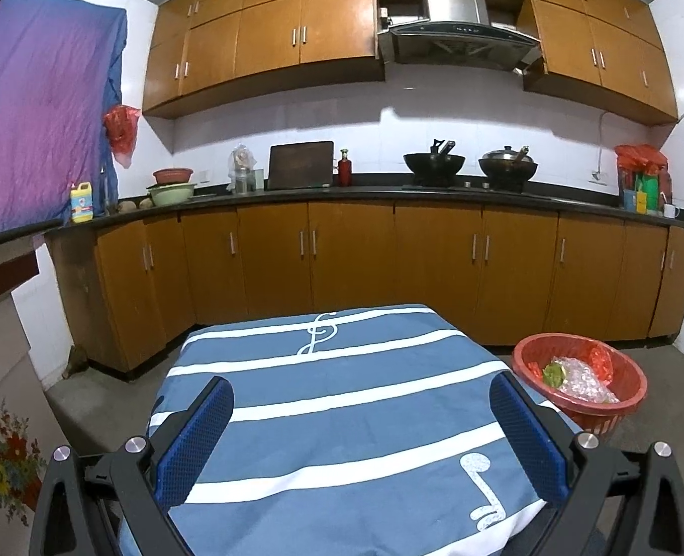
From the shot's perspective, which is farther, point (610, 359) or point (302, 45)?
point (302, 45)

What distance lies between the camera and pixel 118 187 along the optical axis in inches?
62.08

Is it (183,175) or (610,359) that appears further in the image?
(183,175)

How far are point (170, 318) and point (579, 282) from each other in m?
2.092

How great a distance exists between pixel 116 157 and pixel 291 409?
2.030 meters

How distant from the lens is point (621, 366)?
40.6cm

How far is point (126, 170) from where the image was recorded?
1.625 meters

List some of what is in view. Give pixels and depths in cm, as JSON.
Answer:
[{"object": "blue-and-white striped tablecloth", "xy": [344, 414], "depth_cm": 37.8}]

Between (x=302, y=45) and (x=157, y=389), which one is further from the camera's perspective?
(x=302, y=45)

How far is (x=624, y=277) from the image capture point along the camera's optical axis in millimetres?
1081

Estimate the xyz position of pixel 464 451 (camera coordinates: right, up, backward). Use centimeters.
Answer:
(13.6, -19.6, -29.1)

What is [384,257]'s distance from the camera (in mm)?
1346

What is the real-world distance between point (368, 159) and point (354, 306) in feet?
3.020

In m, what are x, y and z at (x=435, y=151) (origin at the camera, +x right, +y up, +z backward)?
(0.443, 0.613, -1.357)

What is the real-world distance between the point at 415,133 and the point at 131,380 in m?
2.077

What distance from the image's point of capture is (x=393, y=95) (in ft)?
5.385

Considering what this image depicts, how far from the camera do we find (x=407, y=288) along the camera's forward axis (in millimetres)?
1363

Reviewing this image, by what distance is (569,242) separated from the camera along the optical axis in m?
1.131
